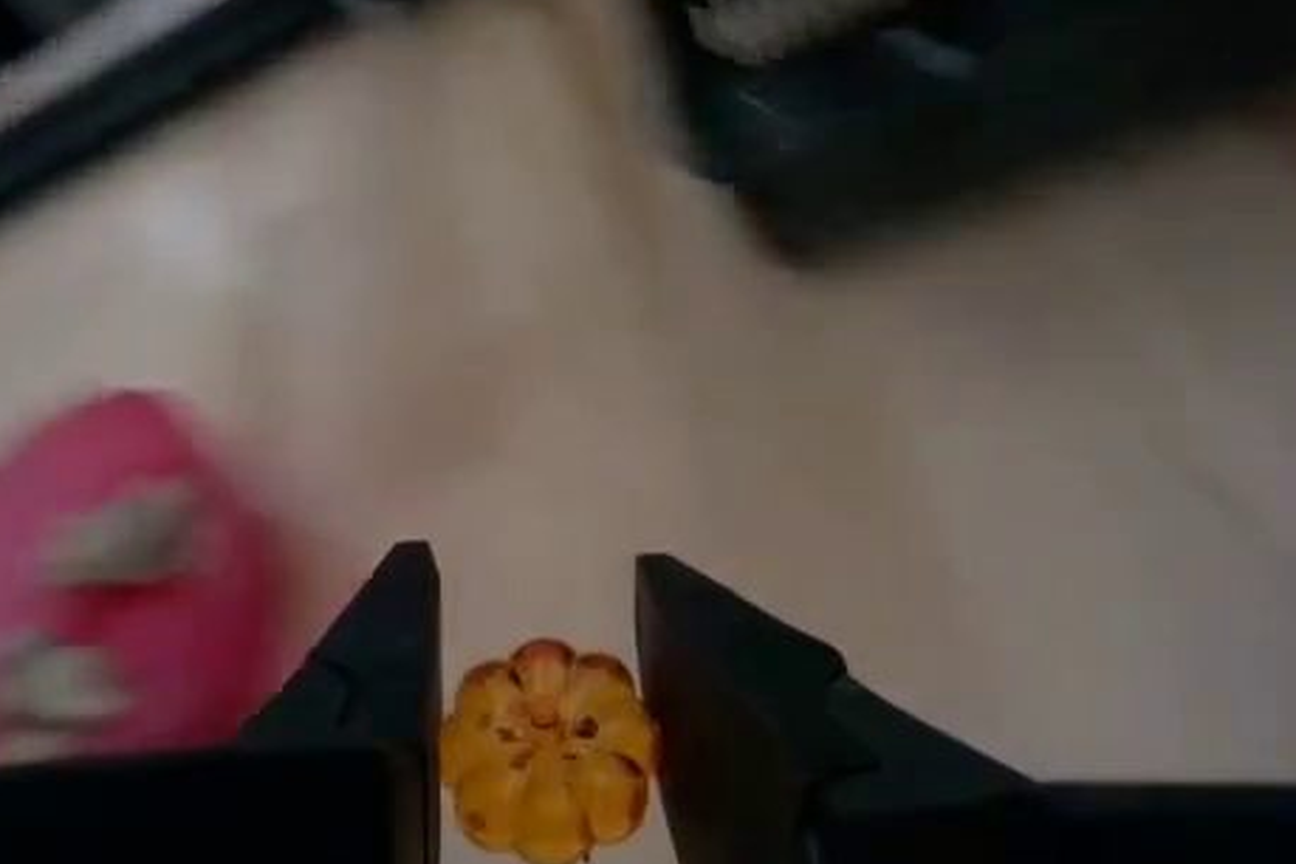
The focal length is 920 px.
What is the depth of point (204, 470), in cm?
23.0
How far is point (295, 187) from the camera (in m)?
0.34
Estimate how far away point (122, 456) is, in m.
0.23
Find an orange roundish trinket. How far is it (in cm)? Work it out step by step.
Position in the image: (546, 752)
Edges: (506, 658), (591, 858)
Size in pixels = sqrt((591 - 506)^2 + (858 - 658)^2) = 217 px
Actual size: about 2.0 cm
Depth = focal length * actual size / size in pixels = 920 * 2.0 / 217 = 8.5 cm
